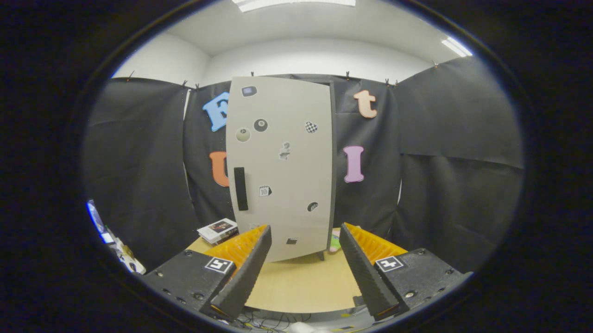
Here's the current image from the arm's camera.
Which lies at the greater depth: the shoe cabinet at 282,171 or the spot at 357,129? the spot at 357,129
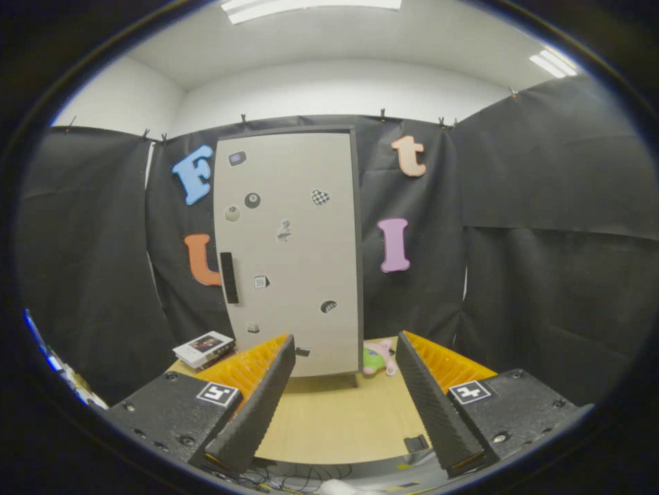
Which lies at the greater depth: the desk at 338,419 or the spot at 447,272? the spot at 447,272
